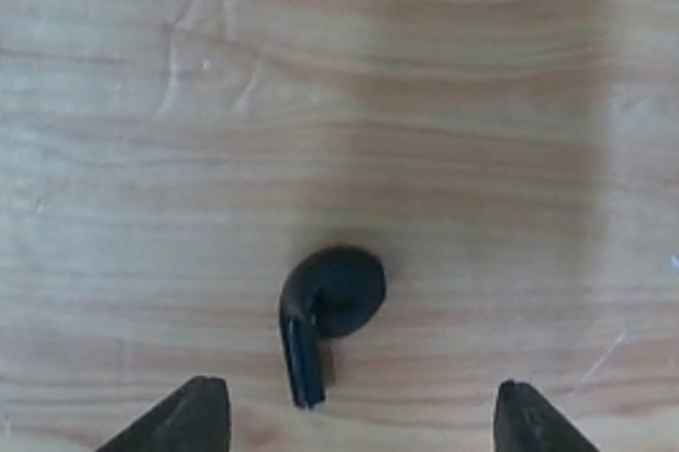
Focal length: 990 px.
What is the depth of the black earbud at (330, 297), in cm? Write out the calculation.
Physical size ≈ 2.5 cm
Edge pixels: (288, 368), (360, 248)
Apparent size = √((360 − 288)² + (368 − 248)²) = 140 px
Distance = focal length × physical size / apparent size = 990 × 2.5 / 140 = 17.7 cm
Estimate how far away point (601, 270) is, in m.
0.170
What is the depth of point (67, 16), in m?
0.152
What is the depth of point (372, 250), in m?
0.169
